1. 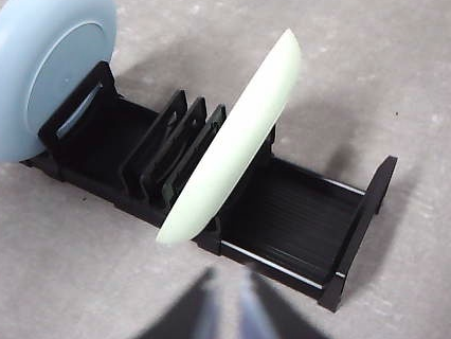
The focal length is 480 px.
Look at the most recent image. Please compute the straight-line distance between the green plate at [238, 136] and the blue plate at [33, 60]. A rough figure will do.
roughly 19 centimeters
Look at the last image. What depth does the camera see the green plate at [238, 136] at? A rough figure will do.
roughly 29 centimeters
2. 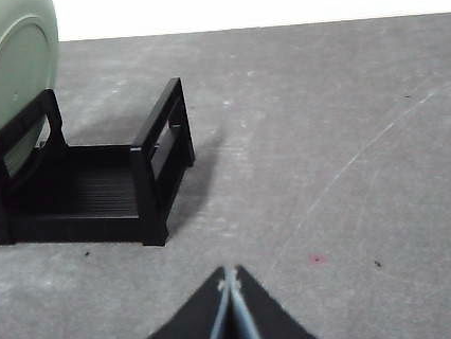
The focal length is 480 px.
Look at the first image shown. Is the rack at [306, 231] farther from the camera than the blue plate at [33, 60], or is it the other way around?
the rack
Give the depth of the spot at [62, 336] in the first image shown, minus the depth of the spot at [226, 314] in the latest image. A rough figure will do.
31 centimeters
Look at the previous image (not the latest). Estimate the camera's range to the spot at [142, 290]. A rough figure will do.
roughly 43 centimeters
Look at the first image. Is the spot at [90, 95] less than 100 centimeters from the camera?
yes
